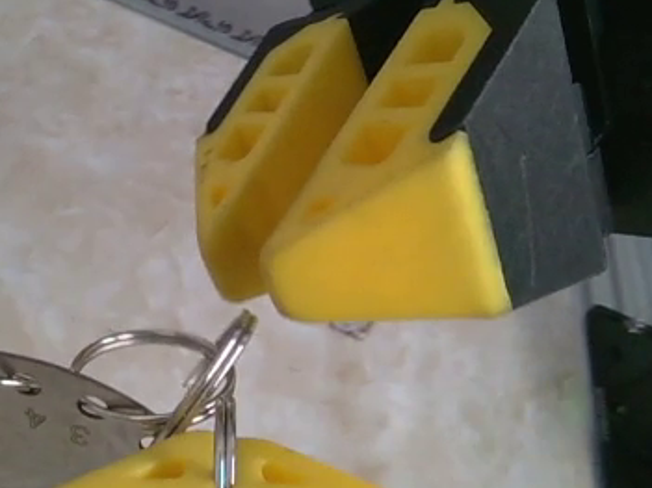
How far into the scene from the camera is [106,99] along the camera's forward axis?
0.54 metres

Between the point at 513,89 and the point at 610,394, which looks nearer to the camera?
the point at 513,89

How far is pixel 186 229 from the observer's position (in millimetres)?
494

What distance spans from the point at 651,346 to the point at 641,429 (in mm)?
91

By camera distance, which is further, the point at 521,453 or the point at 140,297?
the point at 521,453

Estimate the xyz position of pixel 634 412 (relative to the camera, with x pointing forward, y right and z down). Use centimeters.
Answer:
(52.1, 20.1, 11.1)

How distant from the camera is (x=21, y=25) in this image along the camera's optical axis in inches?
21.72

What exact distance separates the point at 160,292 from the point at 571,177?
350 millimetres

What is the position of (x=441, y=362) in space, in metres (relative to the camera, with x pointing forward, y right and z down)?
(0.515, 0.076, 0.080)

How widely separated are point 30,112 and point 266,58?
1.288 feet

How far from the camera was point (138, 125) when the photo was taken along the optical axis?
0.54 m

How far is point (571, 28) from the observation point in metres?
0.15

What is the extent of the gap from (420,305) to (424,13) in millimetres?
57

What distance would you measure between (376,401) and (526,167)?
1.184ft

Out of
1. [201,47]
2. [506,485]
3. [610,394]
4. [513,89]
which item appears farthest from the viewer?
[201,47]

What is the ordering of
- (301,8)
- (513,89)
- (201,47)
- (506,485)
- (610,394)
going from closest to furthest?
(513,89)
(506,485)
(610,394)
(201,47)
(301,8)

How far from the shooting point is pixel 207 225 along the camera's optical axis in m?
0.14

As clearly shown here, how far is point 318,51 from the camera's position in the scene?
0.15 m

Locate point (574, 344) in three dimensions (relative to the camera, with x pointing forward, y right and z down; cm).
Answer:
(58.1, 18.3, 7.4)

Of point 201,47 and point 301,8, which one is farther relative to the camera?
point 301,8

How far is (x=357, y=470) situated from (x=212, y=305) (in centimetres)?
13.1

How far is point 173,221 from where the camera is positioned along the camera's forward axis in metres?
0.49

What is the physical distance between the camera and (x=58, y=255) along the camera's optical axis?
1.439 ft
